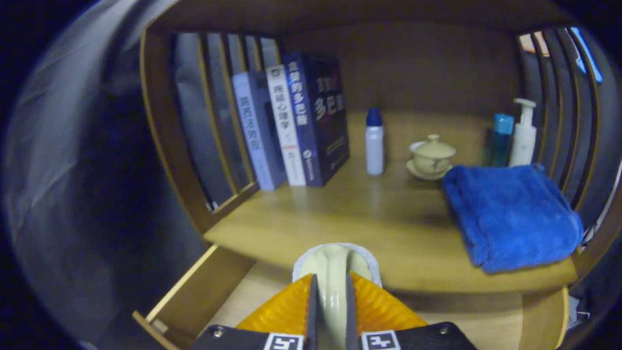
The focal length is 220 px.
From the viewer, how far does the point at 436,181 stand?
0.33m

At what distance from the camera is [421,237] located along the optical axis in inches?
8.76

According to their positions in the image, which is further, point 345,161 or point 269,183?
point 345,161

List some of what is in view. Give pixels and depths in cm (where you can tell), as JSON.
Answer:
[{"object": "pump bottle", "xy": [524, 134]}, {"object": "saucer", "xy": [428, 177], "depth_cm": 32.8}, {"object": "countertop", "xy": [326, 223], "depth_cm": 28.2}, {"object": "open wooden drawer", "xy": [191, 298], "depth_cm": 23.6}, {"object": "folded blue towel", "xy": [510, 215], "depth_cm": 14.9}, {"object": "small white bottle", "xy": [374, 142], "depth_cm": 35.9}]

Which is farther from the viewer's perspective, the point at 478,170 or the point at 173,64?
the point at 173,64

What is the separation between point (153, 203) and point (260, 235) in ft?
1.40

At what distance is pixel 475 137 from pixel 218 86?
0.63 metres

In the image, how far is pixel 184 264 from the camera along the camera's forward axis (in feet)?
1.88

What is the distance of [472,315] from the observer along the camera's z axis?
184 mm

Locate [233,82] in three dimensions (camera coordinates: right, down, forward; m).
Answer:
(-0.129, -0.175, 0.322)

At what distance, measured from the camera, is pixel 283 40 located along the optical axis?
0.42 m

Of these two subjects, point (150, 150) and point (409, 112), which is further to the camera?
point (150, 150)

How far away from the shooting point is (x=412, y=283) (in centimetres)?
16.8

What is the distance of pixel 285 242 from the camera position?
0.26 meters

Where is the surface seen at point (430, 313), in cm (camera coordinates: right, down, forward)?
(16.3, 21.9, 21.7)

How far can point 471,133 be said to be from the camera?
35.4 centimetres

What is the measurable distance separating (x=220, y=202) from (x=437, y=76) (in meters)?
0.69

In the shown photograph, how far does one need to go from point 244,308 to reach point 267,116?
0.36 meters
